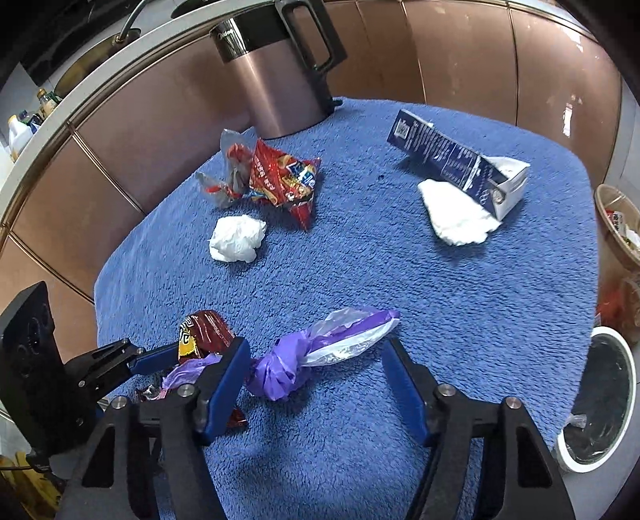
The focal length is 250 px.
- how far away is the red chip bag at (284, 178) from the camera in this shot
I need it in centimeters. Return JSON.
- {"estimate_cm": 20.4}
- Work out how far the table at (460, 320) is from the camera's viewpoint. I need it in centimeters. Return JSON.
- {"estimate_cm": 12.7}
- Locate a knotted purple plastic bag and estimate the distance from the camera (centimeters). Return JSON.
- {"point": [304, 356], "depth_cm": 12.6}
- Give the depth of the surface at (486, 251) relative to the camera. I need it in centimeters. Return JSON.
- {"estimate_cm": 14.3}
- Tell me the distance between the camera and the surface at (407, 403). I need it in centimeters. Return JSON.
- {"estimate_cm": 7.8}
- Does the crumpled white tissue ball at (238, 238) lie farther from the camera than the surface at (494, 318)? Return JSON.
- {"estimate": true}
